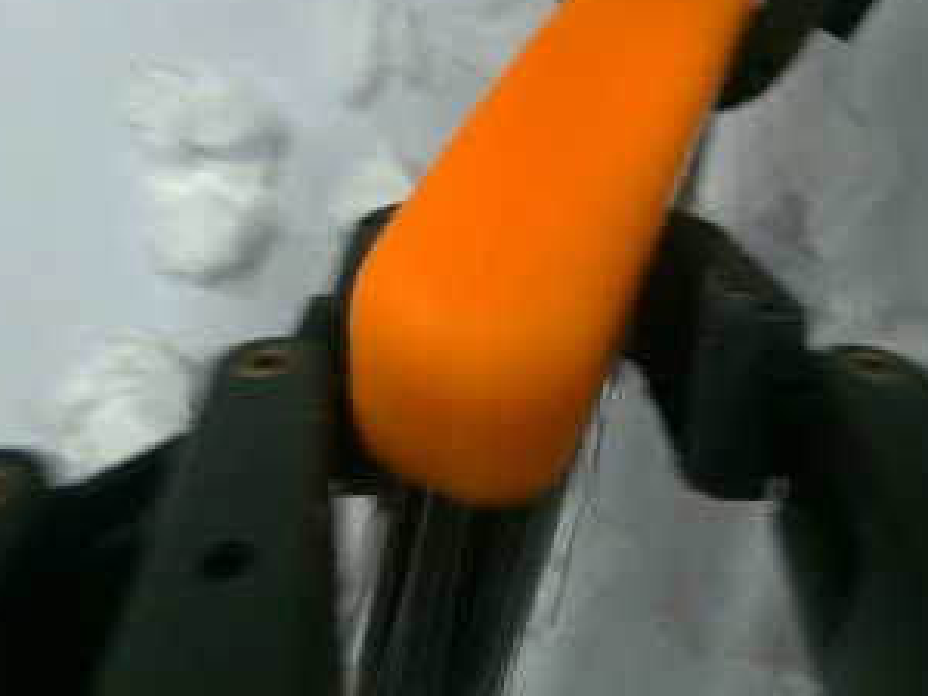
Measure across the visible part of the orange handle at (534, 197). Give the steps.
Real span ~ 2.6 cm
Endpoints: (440, 159), (655, 246)
Span in pixels = sqrt((655 - 440)**2 + (246 - 159)**2) = 232 px
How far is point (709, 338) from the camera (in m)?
0.08
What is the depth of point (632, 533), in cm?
17.4
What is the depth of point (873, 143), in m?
0.20
